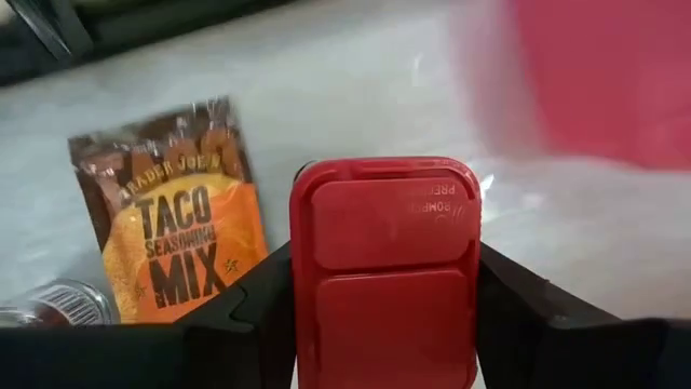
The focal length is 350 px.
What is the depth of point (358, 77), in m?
0.18
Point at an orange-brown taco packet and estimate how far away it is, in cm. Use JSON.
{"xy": [164, 177], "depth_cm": 17.1}
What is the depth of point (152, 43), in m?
0.17
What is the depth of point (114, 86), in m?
0.17
